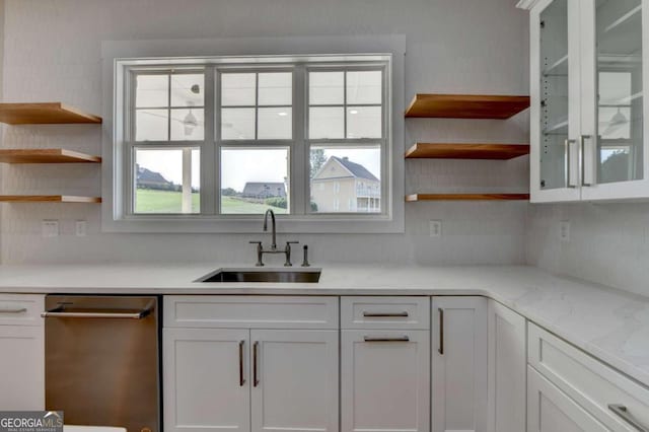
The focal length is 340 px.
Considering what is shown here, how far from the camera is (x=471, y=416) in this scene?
1.68m

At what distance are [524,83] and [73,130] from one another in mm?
3124

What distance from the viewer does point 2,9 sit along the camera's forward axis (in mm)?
2443

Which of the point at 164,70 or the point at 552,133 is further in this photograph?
the point at 164,70

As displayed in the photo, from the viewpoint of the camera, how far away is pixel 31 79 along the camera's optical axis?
2434 millimetres

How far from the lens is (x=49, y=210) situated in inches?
95.6

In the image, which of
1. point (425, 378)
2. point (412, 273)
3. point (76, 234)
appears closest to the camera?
point (425, 378)

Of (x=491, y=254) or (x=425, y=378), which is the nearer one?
(x=425, y=378)

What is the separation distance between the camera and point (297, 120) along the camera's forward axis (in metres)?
2.43

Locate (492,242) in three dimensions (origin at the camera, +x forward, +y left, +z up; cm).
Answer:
(233, -114, -18)

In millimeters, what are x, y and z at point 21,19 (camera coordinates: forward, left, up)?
(2443, 2152, 1395)

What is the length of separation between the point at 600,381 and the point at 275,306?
4.09 feet

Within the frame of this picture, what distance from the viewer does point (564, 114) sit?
63.0 inches

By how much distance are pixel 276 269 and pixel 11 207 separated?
195 centimetres

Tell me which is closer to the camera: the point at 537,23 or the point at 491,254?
the point at 537,23

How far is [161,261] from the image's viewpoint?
2.41 meters

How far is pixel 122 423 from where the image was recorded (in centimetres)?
171

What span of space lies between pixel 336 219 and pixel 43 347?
175cm

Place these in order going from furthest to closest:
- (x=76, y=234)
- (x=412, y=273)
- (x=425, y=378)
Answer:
(x=76, y=234) > (x=412, y=273) > (x=425, y=378)

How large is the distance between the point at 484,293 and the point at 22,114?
2.89 metres

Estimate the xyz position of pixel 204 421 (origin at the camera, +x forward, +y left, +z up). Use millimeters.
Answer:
(1711, 598, -1022)

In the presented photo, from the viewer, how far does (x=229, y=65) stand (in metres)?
2.45

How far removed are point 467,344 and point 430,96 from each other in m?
1.35
